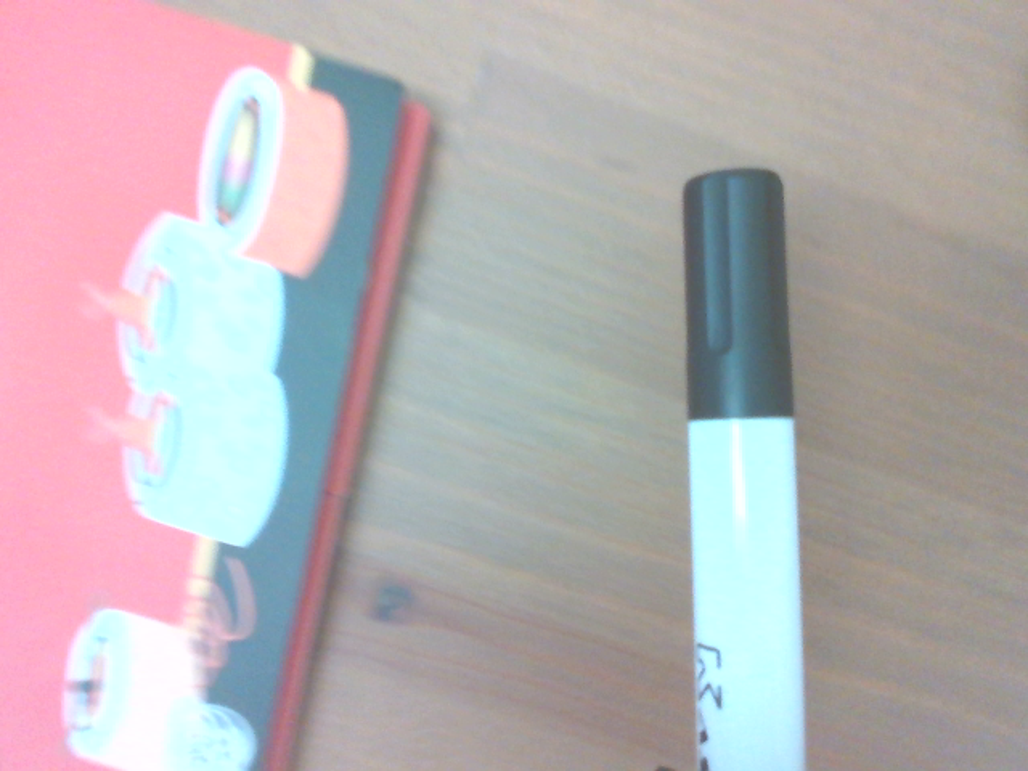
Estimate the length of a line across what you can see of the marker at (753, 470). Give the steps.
Real size ~ 1.4 cm
Endpoints: (690, 472), (794, 469)
Size in pixels = sqrt((794 - 690)**2 + (472 - 469)**2) = 104 px
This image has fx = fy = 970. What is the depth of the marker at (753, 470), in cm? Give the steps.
Depth = focal length * real size / size in pixels = 970 * 1.4 / 104 = 13.1 cm
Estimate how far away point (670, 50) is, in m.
0.17
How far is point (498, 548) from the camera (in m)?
0.18
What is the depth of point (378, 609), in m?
0.18
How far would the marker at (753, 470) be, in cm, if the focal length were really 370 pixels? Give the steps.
Depth = focal length * real size / size in pixels = 370 * 1.4 / 104 = 5.0 cm
